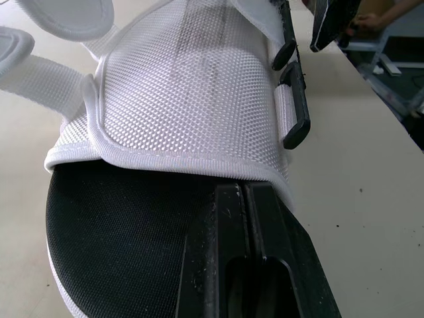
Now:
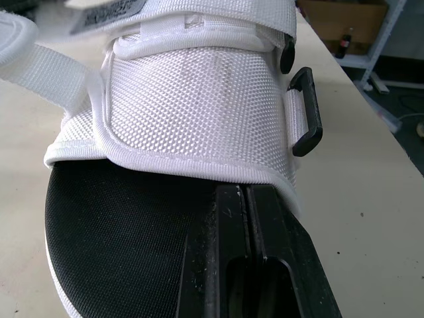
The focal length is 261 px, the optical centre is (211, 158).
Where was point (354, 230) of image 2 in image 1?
[356, 218]
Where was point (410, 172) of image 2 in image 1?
[416, 156]
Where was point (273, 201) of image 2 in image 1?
on the gripper
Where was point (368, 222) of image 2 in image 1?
[371, 210]
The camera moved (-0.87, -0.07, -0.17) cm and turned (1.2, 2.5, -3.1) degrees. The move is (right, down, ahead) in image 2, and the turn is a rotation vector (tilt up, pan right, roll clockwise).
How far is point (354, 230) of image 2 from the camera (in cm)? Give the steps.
In image 1: (356, 218)
Lens distortion: small
With the camera's turn undone = (356, 218) rotated by (-1.2, -2.5, 3.1) degrees = (339, 230)
Parallax in x = 339 − 354 = -15 px
Pixels from centre = 339 − 211 = 128 px
Depth = (focal length × move right − pixels from centre × move ahead) / parallax = (261 × (-0.87) − 128 × (-0.17)) / (-15) = (-227.07 − (-21.76)) / (-15) = -205.31 / (-15) = 13.7 cm
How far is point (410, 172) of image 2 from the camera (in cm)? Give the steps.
In image 1: (416, 156)
Lens distortion: too large to triangulate
Estimated depth ≈ 16.8 cm
